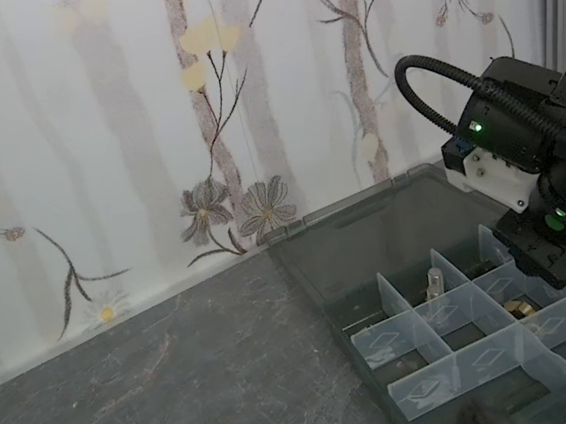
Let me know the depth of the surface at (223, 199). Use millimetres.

786 millimetres.

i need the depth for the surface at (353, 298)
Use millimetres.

642 millimetres.

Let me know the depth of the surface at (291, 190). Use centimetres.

84.0 centimetres.

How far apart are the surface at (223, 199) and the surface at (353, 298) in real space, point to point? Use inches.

9.9 inches.

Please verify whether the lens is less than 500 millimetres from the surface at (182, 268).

Nope.

